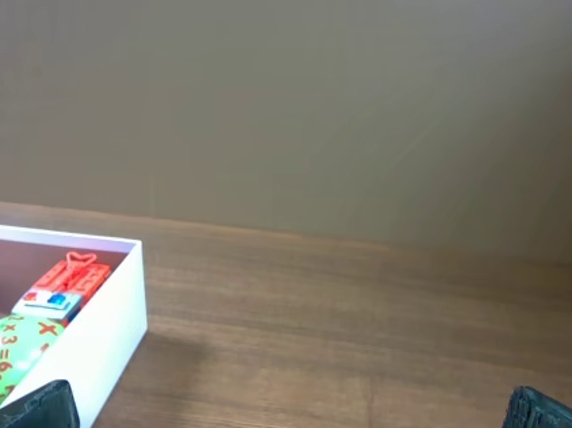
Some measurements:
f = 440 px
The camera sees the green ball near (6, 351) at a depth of 24.5 centimeters.
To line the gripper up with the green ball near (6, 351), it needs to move 16.5 centimeters to the left.
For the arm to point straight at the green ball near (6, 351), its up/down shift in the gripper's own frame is 8.7 centimeters down.
